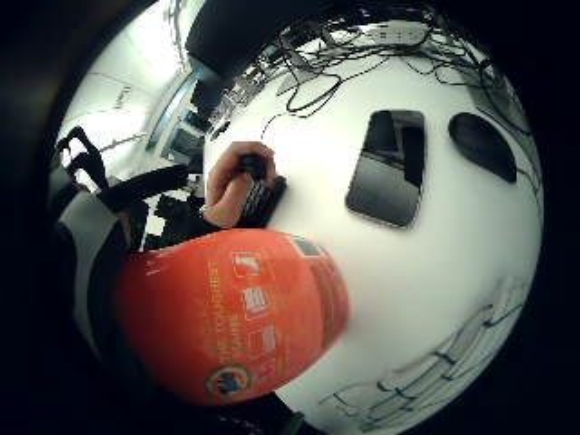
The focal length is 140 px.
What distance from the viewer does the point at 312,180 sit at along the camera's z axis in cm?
18.9

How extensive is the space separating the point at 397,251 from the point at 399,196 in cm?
5.0

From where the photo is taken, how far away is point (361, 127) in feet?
0.537

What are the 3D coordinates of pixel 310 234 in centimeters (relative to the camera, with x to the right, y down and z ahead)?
(2.0, 3.0, 16.1)

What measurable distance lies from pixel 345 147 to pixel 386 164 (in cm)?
6.9

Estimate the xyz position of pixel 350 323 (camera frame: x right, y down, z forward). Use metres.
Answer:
(0.053, 0.107, 0.098)

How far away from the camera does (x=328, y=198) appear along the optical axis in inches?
6.43

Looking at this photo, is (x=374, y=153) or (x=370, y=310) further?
(x=374, y=153)

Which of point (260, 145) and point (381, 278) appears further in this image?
point (260, 145)

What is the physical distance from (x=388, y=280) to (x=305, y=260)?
0.078 metres

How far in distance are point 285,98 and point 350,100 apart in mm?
238

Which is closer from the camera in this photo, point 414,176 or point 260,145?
point 414,176

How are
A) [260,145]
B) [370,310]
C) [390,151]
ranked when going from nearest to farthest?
1. [370,310]
2. [390,151]
3. [260,145]

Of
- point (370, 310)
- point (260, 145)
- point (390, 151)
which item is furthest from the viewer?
point (260, 145)

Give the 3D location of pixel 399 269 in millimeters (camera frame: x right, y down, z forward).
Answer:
(90, 51, 92)

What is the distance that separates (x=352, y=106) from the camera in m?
0.188

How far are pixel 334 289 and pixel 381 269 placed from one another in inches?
1.85

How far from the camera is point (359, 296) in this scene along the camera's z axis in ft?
0.343

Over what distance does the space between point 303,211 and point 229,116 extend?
0.850 m

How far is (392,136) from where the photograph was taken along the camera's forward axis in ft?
0.404

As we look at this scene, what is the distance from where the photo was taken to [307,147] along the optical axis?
0.720 feet

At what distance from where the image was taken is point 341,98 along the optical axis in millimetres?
205

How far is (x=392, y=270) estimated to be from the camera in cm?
9.6
